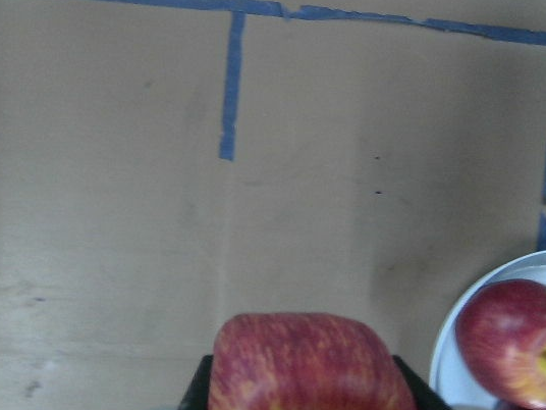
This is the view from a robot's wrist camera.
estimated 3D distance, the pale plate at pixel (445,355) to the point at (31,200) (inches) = 11.8
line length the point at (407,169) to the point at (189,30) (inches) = 6.9
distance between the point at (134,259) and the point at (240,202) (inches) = 3.2
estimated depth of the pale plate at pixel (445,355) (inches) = 13.0
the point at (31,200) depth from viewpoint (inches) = 12.0
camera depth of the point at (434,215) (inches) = 13.3
